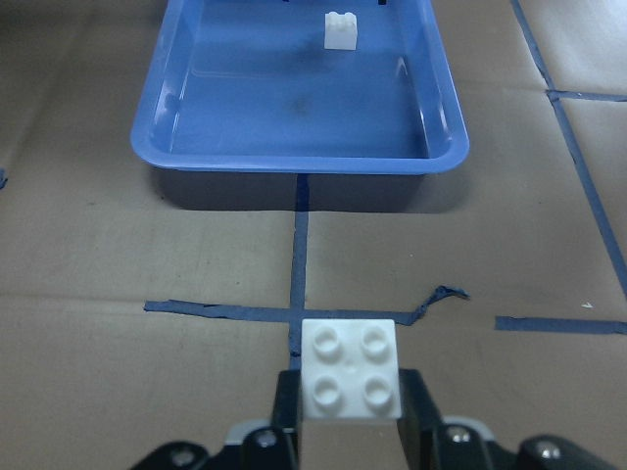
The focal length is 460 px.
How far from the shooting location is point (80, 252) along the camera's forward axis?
32.5 cm

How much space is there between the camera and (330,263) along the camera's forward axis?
1.076 feet

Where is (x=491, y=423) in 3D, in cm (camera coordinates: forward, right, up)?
(27.2, 10.5, -11.3)

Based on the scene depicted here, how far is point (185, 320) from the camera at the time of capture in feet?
0.983

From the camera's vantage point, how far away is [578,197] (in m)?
0.374

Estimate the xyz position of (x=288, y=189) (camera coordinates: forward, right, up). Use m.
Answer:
(0.364, -0.022, 0.036)

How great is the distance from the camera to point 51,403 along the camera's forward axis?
26.8 cm

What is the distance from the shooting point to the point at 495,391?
0.282 meters

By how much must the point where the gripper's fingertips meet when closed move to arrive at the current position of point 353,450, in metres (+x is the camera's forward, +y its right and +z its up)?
(0.100, 0.010, -0.066)

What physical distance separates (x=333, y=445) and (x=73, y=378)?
0.529 ft

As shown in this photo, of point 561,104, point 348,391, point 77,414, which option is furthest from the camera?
point 561,104

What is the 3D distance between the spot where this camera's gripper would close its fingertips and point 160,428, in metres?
0.154

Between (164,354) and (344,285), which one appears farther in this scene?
(344,285)

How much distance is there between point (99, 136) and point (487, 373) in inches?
13.99

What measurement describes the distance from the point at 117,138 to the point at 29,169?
0.071 m

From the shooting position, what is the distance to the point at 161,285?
31.3cm

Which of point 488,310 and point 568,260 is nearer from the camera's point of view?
point 488,310

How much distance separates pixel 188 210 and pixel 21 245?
12.0 centimetres

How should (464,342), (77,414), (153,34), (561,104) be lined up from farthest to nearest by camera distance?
1. (153,34)
2. (561,104)
3. (464,342)
4. (77,414)

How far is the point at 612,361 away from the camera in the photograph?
296 millimetres

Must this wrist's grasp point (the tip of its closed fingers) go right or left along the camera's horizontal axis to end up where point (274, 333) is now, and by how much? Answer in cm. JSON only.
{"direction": "left", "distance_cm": 3.8}

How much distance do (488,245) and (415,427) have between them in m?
0.244

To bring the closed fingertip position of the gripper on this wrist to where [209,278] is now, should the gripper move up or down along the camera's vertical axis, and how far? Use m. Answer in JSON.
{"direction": "up", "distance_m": 0.027}

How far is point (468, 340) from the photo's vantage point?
300 mm

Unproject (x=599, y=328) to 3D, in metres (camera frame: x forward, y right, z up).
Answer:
(0.307, 0.192, -0.063)

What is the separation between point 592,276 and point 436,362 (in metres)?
0.140

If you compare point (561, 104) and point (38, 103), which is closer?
point (38, 103)
